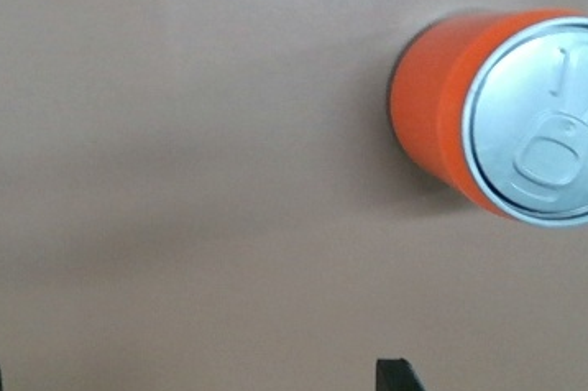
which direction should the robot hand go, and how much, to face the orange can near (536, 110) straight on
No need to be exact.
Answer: right 25cm, then up 4cm
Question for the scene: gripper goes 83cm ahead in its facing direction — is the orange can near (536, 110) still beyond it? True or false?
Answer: false
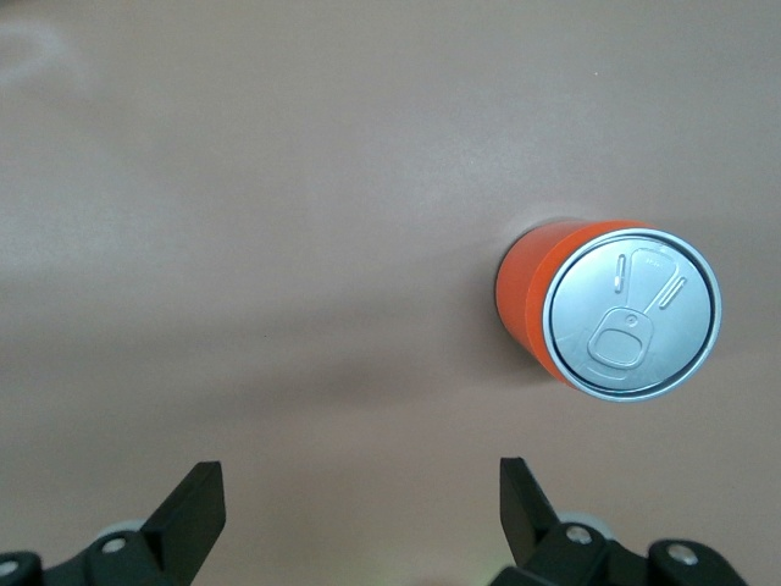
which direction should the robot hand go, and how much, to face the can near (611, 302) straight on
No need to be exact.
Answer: right 22cm, then up 2cm
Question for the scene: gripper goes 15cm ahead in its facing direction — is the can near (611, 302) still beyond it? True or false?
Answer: true
